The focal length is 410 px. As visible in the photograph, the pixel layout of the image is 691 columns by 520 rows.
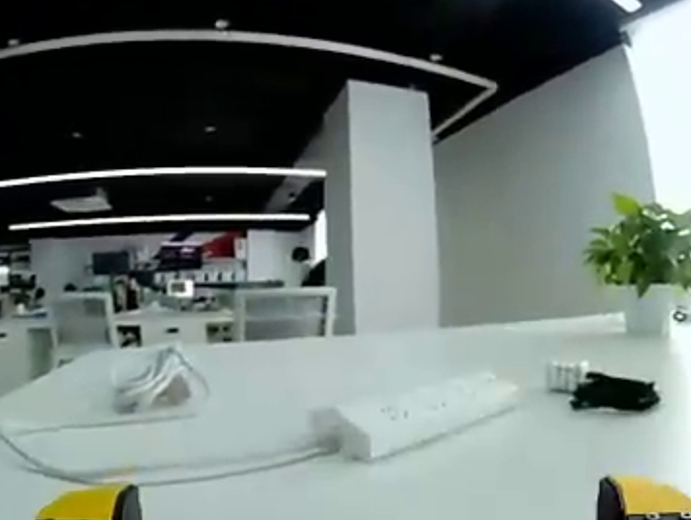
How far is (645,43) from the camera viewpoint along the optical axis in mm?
1849

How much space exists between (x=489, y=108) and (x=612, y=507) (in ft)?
12.291

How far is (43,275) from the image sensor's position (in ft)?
15.214

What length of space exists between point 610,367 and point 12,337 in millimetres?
2679

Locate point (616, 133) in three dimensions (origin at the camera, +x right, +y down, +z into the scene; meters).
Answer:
(1.715, -0.853, 2.145)

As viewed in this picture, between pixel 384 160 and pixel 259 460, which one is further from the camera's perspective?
pixel 384 160

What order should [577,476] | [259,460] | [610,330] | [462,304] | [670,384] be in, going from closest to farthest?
[577,476], [259,460], [670,384], [610,330], [462,304]

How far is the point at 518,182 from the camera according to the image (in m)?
3.027

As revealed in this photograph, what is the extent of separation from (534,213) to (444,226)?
1.192 m

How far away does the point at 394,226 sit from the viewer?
3.040 metres

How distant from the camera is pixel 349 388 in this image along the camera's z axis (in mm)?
517

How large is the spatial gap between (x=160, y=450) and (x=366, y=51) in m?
3.019

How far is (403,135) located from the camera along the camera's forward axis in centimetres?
315.4

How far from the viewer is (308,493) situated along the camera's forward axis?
231 mm

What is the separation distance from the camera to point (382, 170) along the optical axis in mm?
3054

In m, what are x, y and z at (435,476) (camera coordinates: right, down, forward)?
(0.061, 0.148, 0.251)

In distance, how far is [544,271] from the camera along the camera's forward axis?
9.056 ft

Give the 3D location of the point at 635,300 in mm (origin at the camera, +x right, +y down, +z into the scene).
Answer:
(698, 84, 813)

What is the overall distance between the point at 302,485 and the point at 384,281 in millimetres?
2743

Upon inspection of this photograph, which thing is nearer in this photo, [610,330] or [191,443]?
[191,443]

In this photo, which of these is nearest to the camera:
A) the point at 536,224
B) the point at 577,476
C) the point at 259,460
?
the point at 577,476

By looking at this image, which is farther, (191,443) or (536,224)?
(536,224)

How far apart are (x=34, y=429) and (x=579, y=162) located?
2996mm
